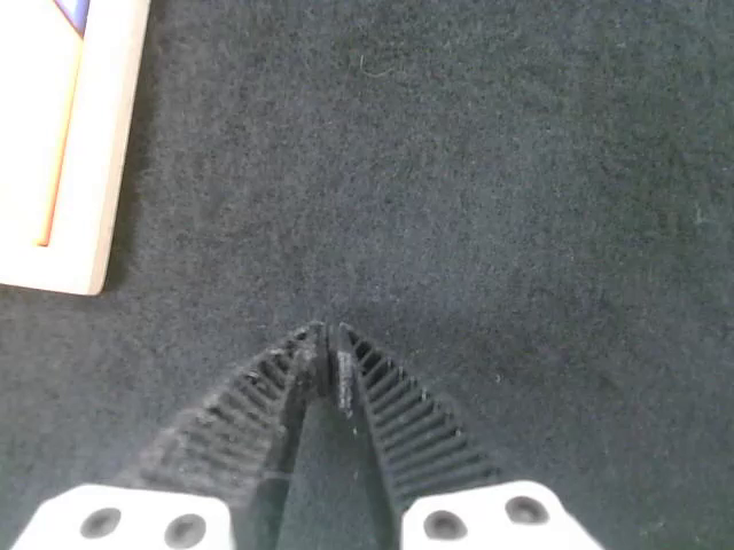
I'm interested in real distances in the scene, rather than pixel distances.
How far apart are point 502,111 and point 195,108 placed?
0.263 feet

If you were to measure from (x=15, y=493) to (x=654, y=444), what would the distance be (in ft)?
0.528

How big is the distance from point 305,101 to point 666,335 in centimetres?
11.6

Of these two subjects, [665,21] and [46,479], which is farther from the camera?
[665,21]

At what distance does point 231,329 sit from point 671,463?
12.2 cm

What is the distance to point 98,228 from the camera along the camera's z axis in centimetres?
12.5

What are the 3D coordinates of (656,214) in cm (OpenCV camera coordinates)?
(7.6, -1.7, 14.3)

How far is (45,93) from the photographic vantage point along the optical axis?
12.5cm

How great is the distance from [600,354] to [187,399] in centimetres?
10.8

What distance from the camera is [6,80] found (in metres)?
0.124

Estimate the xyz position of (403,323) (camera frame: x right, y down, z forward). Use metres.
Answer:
(0.006, 0.012, 0.133)

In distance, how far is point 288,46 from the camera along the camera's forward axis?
134 millimetres

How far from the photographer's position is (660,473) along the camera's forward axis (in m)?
0.140

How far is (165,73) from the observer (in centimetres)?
13.0

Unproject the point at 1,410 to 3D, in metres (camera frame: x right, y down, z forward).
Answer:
(-0.089, 0.032, 0.121)

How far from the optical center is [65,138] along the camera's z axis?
0.126 m

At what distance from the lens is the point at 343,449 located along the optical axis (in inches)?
5.17

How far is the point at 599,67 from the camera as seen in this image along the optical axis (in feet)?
0.466
